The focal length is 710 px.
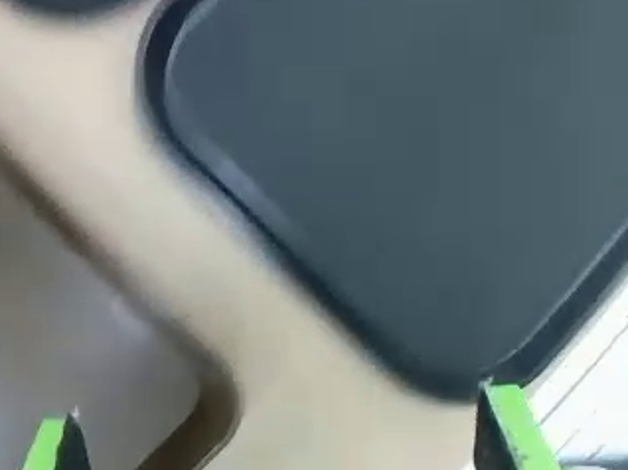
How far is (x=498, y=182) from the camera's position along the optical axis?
359 millimetres

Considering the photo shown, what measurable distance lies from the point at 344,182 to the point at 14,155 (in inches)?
6.63

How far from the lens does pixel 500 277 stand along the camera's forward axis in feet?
1.194

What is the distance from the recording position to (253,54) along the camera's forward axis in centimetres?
34.3

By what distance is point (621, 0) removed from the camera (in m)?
0.354

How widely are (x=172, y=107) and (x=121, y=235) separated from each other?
6.9cm

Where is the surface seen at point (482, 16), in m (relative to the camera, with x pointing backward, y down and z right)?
(-0.350, -0.112, 0.088)

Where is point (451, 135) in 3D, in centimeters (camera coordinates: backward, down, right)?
(-35.5, -5.0, 7.0)

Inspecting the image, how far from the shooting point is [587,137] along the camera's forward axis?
36.1 centimetres

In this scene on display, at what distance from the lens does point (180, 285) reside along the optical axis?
0.352m

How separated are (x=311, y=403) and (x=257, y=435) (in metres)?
0.033

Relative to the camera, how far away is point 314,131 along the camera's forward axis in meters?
0.349

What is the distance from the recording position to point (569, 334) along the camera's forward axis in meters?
0.367

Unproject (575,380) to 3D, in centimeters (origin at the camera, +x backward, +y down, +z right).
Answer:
(-53.3, 11.4, 20.8)

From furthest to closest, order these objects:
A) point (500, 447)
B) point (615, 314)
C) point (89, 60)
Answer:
point (615, 314)
point (89, 60)
point (500, 447)

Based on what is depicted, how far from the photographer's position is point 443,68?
0.351 m

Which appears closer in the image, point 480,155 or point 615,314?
point 480,155

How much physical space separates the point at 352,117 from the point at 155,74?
100 millimetres

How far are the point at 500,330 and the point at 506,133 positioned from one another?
103mm

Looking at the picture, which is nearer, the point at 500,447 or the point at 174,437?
the point at 500,447

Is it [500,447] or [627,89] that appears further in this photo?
[627,89]

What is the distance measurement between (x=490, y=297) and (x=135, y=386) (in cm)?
19.0

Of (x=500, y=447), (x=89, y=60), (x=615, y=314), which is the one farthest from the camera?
(x=615, y=314)
